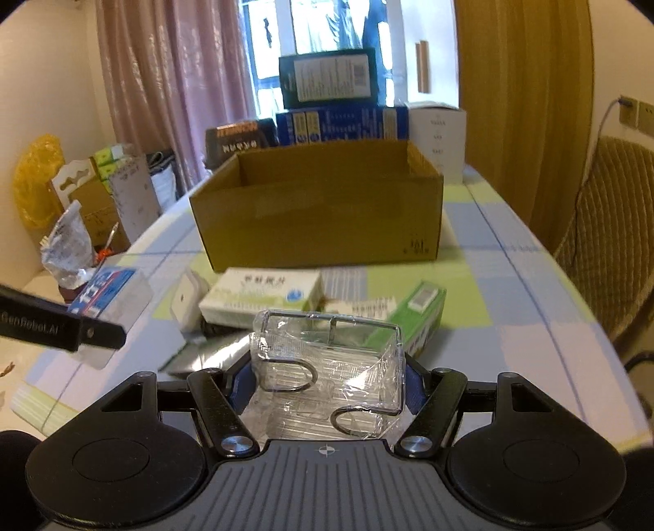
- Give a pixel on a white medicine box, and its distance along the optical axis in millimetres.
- (x=262, y=292), 323 millimetres
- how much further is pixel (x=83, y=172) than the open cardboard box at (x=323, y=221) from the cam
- 790 millimetres.
